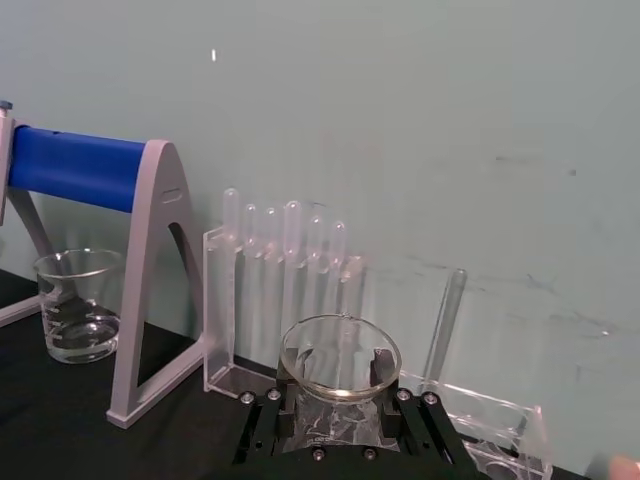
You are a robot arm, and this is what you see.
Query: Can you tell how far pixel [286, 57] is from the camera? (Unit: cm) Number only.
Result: 38.2
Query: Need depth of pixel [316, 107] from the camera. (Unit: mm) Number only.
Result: 384
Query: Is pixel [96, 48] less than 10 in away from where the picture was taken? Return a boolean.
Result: False
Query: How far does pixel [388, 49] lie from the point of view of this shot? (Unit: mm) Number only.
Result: 343
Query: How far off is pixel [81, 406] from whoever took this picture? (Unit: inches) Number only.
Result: 16.0
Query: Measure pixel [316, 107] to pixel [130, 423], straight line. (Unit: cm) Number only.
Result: 36.0
